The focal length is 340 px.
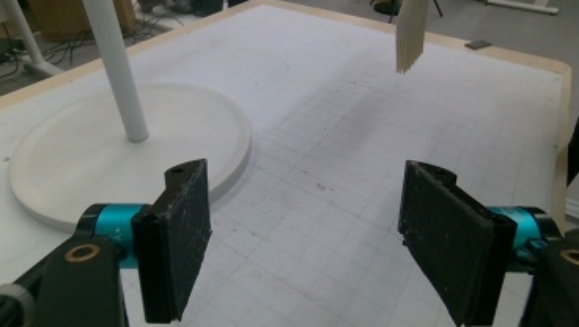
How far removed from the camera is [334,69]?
1.496ft

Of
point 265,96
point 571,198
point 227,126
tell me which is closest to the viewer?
point 227,126

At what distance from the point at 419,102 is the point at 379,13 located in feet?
8.33

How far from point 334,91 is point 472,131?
154 mm

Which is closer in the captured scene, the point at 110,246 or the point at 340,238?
the point at 110,246

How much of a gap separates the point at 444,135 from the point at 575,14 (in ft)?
10.83

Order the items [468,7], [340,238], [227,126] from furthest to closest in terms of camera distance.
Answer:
[468,7] → [227,126] → [340,238]

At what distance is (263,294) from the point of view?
0.21 meters

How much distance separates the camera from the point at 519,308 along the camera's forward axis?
21.4 centimetres

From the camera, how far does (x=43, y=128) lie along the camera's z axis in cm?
30.9

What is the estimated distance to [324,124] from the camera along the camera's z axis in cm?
35.6

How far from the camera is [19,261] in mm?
215

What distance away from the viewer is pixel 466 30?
94.58 inches

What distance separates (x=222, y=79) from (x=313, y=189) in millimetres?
216

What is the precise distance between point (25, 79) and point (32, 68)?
2.56 inches

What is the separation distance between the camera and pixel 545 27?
248.7 centimetres

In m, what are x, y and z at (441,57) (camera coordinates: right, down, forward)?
(0.220, -0.154, 0.505)

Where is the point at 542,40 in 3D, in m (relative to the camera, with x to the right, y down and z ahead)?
(1.646, -0.807, 2.306)

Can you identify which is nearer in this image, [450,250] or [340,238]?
[450,250]

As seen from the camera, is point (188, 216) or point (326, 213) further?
point (326, 213)

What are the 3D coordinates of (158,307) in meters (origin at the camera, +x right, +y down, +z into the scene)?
(-0.029, 0.031, 0.072)

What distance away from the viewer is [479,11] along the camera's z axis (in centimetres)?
274.5

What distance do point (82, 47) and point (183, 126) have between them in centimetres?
210.3
